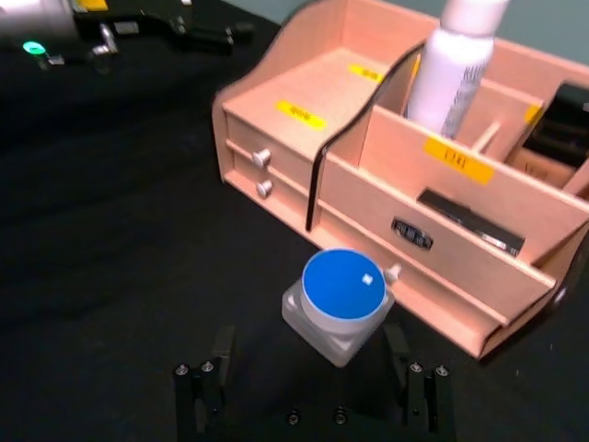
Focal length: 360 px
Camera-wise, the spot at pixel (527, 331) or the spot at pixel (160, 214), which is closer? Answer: the spot at pixel (527, 331)
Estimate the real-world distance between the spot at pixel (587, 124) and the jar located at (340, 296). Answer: 18.3cm
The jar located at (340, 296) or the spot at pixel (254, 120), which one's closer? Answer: the jar located at (340, 296)
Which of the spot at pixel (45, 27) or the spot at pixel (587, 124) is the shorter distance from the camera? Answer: the spot at pixel (587, 124)
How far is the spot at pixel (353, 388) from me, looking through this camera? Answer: 24.2cm
